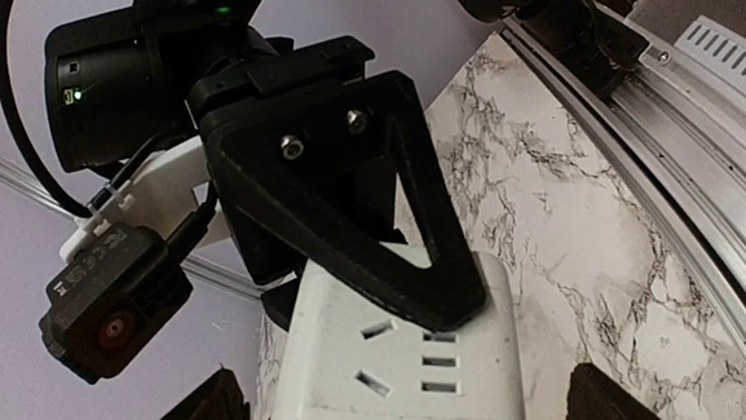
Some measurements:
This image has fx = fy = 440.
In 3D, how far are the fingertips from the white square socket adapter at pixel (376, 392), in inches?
That's about 0.5 in.
